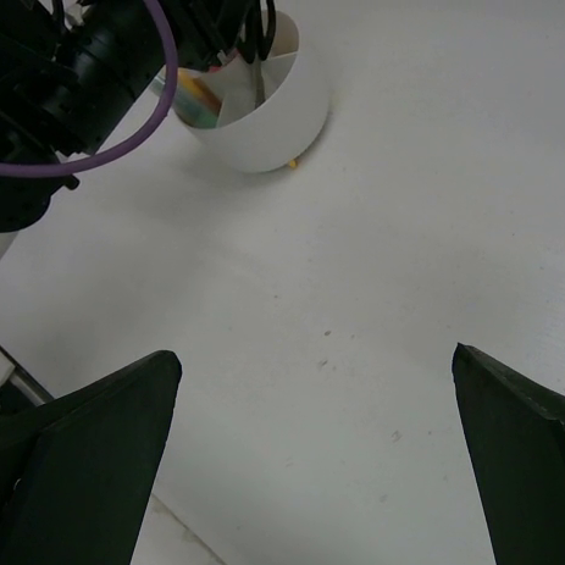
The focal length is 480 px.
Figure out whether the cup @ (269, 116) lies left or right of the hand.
left

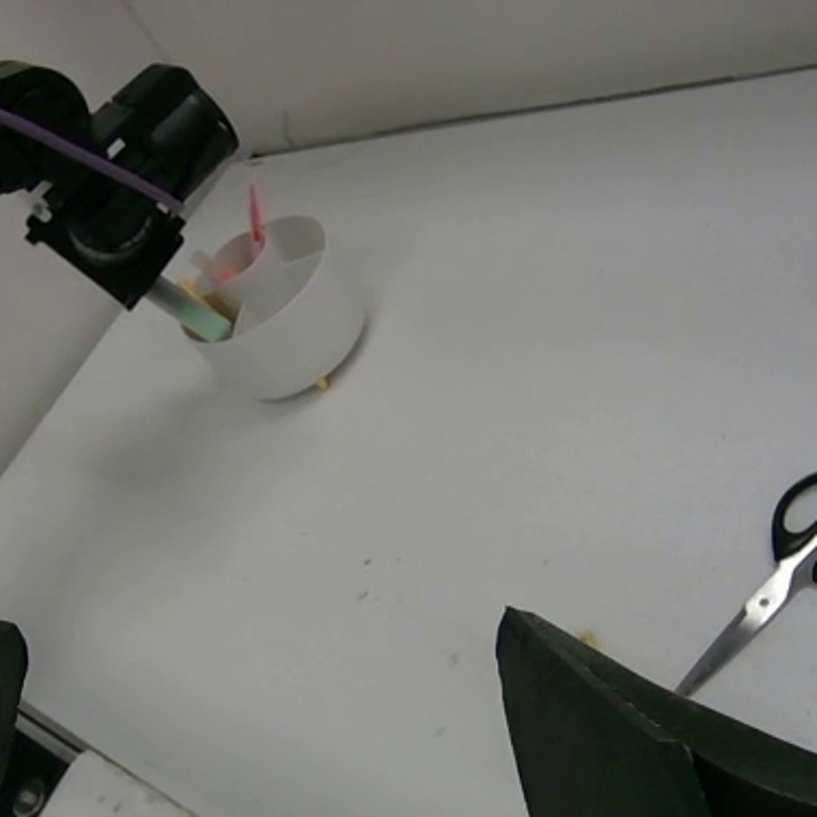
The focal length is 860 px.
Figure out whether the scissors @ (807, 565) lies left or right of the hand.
right

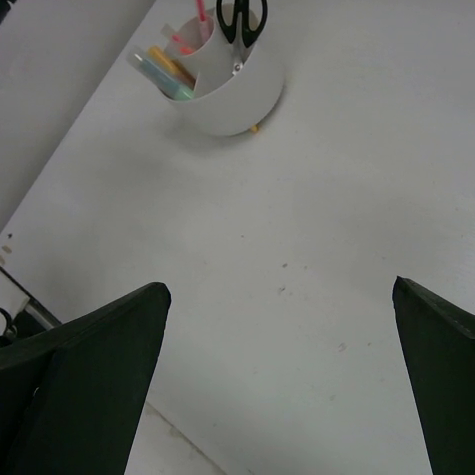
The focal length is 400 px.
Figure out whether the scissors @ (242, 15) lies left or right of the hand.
left

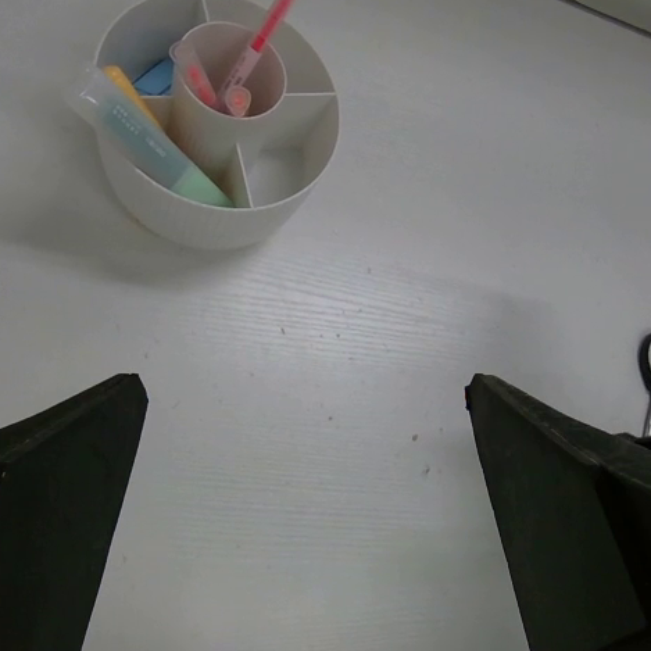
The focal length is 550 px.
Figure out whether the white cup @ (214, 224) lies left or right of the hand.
left

